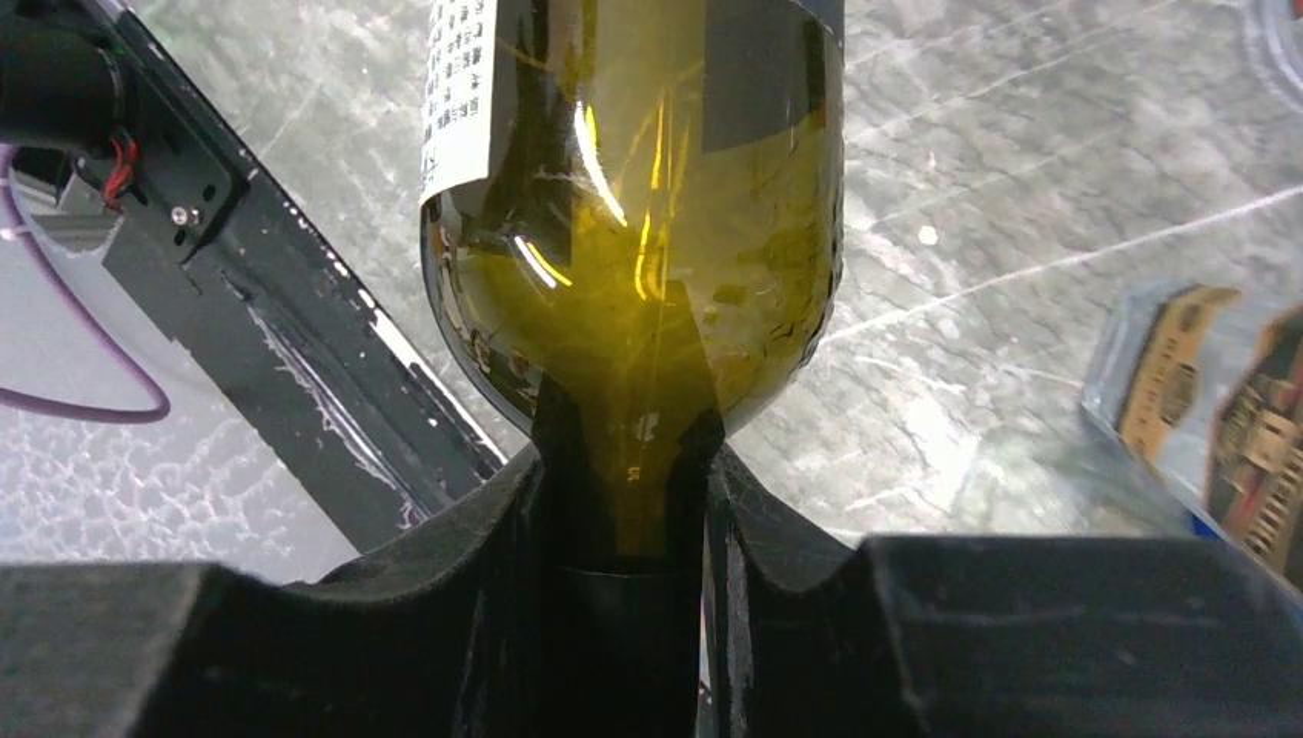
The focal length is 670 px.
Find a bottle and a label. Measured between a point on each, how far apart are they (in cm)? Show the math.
Bottle: at (630, 196), depth ≈ 9.3 cm
Label: at (1165, 383), depth ≈ 20.2 cm
Offset in the image plane ≈ 16.1 cm
Depth offset = 20.2 - 9.3 = 10.9 cm
Straight-line distance = √(offset in the image plane² + depth offset²) = √(16.1² + 10.9²) = 19.4 cm
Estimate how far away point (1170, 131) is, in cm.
24.4
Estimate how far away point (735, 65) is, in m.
0.094
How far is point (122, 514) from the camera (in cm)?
43.7
